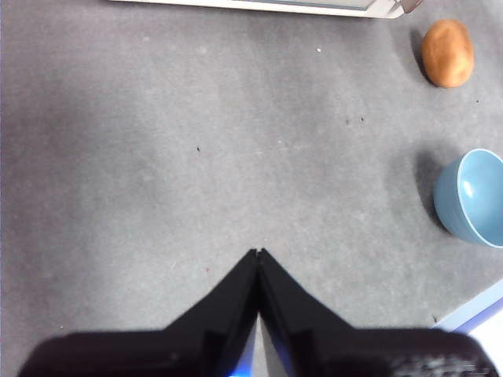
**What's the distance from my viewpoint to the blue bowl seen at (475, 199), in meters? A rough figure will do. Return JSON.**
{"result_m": 0.47}

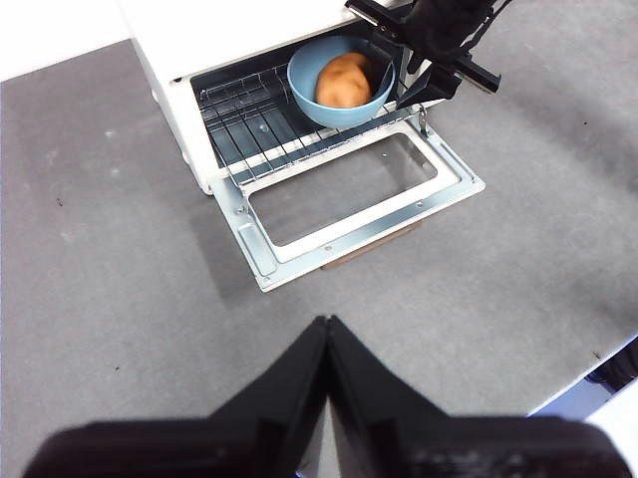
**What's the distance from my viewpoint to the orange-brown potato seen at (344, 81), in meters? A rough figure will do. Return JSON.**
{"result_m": 0.51}

